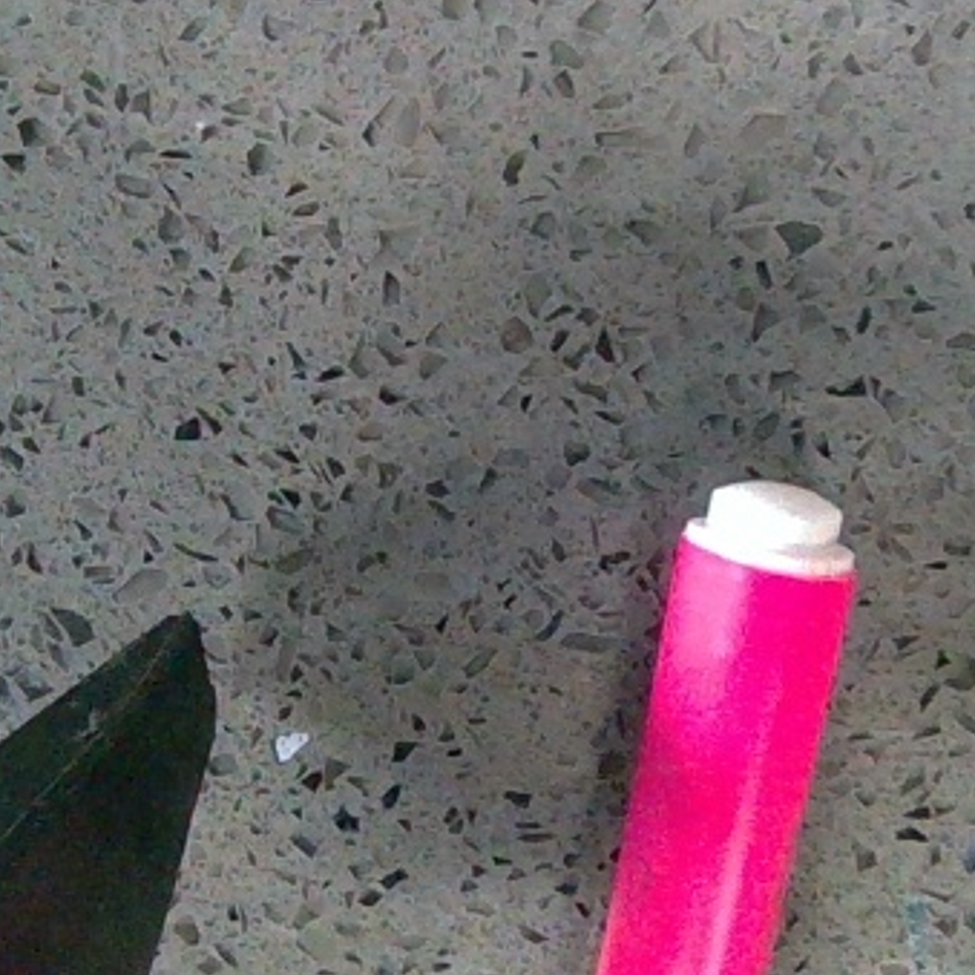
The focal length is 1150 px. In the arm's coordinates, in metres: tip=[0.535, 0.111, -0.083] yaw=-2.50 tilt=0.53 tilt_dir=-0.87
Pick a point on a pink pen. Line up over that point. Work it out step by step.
Pink pen: at (723, 789)
Where the gripper would land: (654, 656)
Gap right in the picture ~ 0.006 m
Gap up in the picture ~ -0.011 m
Picture right, in the arm's axes = (cos(yaw), sin(yaw)) = (cos(-2.50), sin(-2.50)) = (-0.801, -0.598)
Picture up, in the arm's axes = (-sin(yaw), cos(yaw)) = (0.598, -0.801)
Move = gap right * picture right + gap up * picture up = 0.006 * (-0.801, -0.598) + (-0.011) * (0.598, -0.801) = (-0.011, 0.005) m
Goal = tip + move = (0.535, 0.111) + (-0.011, 0.005) = (0.524, 0.116) m
Distance to move = sqrt((-0.011)**2 + 0.005**2) = 0.012 m
Lined up already (within 0.02 m)? 0.012 < 0.02, so yes
